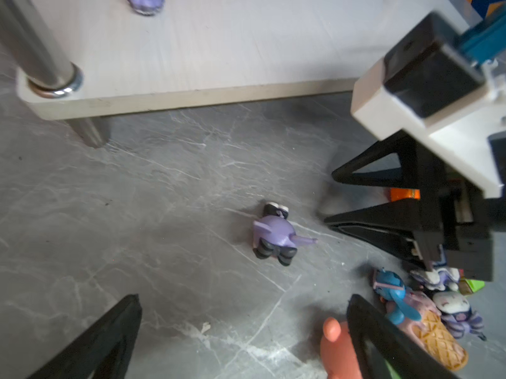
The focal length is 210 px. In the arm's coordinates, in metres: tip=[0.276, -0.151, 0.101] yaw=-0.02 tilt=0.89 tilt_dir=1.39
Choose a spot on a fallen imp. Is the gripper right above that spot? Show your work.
Fallen imp: at (273, 234)
Going straight down, the gripper lands at: (219, 297)
Error right in the picture ≈ 0.035 m
Error up in the picture ≈ 0.042 m
Picture right, in the arm's axes = (cos(yaw), sin(yaw)) = (cos(-0.02), sin(-0.02)) = (1.000, -0.020)
Picture up, in the arm's axes = (-sin(yaw), cos(yaw)) = (0.020, 1.000)
Move = error right · picture right + error up · picture up = 0.035 · (1.000, -0.020) + 0.042 · (0.020, 1.000) = (0.036, 0.041) m
New position = tip + move = (0.276, -0.151) + (0.036, 0.041) = (0.312, -0.110) m
Distance to move = √(0.036² + 0.041²) = 0.055 m
Lined up (within 0.02 m)? 0.055 ≥ 0.02, so no
